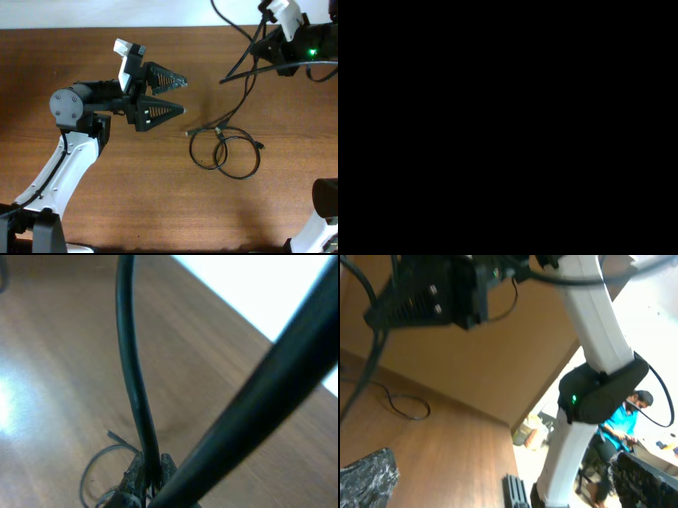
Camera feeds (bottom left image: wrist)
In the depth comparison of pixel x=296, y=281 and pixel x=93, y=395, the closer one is pixel x=296, y=281.
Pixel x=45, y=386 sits 51 cm from the camera.
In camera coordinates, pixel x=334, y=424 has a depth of 47 cm.
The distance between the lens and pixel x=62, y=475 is 44 cm.
